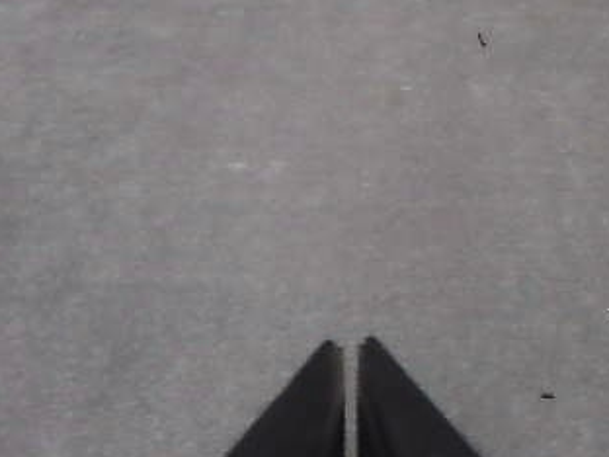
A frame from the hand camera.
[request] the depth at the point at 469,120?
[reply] 0.395m.
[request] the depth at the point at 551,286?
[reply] 0.307m.
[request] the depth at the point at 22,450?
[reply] 0.262m.
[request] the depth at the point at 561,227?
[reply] 0.332m.
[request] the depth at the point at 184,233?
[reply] 0.337m.
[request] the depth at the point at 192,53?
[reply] 0.456m.
